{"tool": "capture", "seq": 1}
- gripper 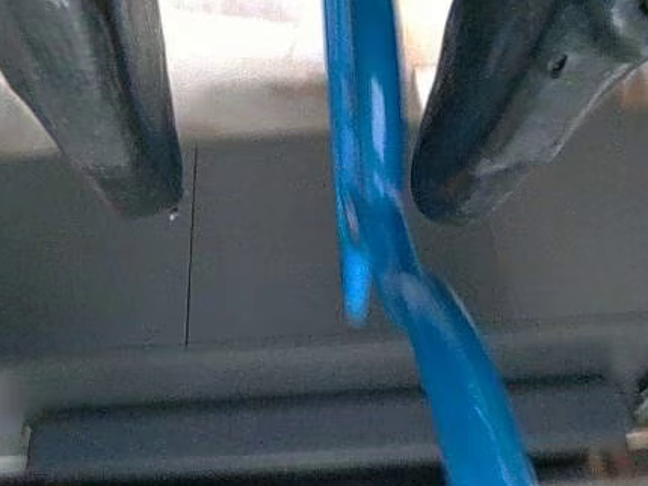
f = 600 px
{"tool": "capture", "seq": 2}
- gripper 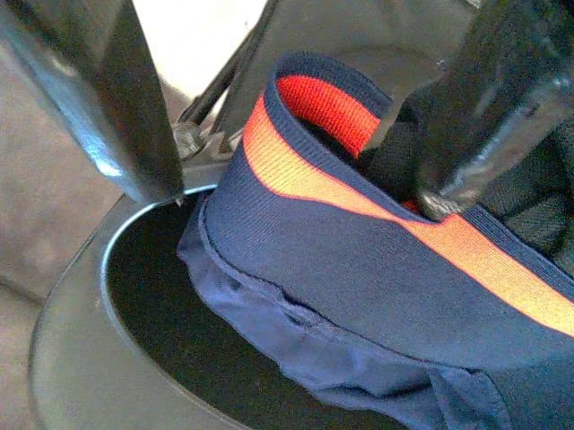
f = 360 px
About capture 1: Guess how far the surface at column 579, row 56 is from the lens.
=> 6.5cm
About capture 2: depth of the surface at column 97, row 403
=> 31.2cm
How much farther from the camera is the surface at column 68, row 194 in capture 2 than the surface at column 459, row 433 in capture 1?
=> 49.1cm
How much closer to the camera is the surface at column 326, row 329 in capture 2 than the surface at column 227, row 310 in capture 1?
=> 53.9cm
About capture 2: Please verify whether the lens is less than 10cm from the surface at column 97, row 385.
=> no
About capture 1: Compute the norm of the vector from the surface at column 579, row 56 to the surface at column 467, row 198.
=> 3.5cm
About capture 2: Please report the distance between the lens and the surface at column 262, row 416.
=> 31.2cm
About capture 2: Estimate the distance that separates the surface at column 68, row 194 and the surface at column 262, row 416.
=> 46.6cm
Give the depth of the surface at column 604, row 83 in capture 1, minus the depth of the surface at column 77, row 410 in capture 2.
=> -24.1cm
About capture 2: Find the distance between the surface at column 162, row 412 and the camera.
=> 31.9cm
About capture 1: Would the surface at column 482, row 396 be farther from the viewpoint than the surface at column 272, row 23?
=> no
